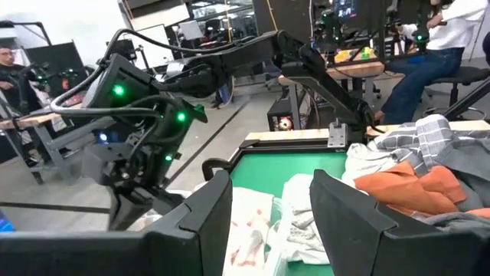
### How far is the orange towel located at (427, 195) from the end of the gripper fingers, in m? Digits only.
0.434

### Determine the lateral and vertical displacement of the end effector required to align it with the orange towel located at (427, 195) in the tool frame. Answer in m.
right: 0.296, down: 0.175

